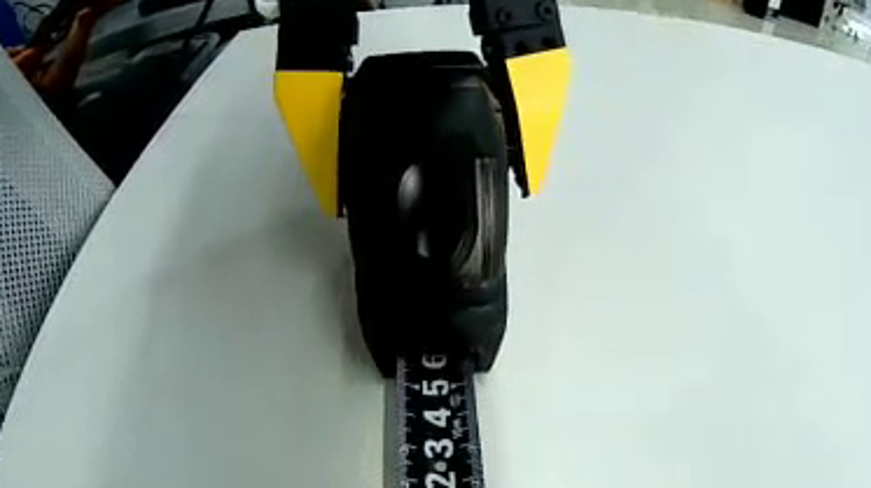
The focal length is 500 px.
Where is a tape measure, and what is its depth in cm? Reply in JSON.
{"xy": [437, 449], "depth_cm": 13.0}
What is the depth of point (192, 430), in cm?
14.7
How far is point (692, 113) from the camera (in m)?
0.28
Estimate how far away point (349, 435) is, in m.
0.15
